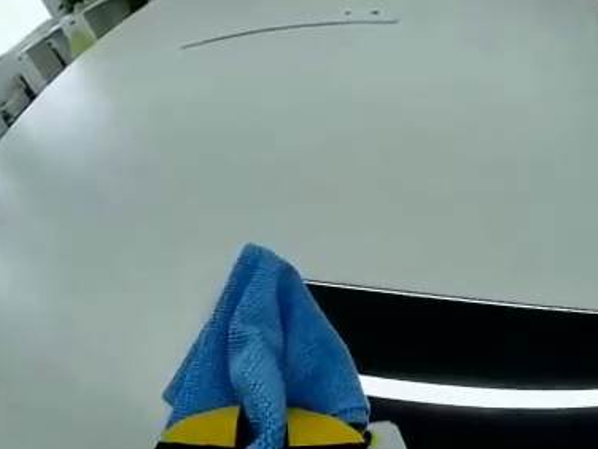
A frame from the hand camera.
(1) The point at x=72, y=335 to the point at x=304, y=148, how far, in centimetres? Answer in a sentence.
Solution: From the point at x=72, y=335 to the point at x=304, y=148 it is 19.4 centimetres.
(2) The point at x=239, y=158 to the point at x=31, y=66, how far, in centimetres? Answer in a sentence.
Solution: From the point at x=239, y=158 to the point at x=31, y=66 it is 472.0 centimetres.
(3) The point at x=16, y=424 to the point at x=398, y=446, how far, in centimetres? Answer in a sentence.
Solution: From the point at x=16, y=424 to the point at x=398, y=446 it is 22.6 centimetres.
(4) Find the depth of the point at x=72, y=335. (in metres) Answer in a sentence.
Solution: From where the picture was taken, the point at x=72, y=335 is about 0.165 metres away.
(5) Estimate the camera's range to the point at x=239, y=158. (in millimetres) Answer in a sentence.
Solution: The point at x=239, y=158 has a depth from the camera of 227 millimetres.
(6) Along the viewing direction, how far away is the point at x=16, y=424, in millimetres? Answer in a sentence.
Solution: The camera sees the point at x=16, y=424 at a depth of 129 millimetres.
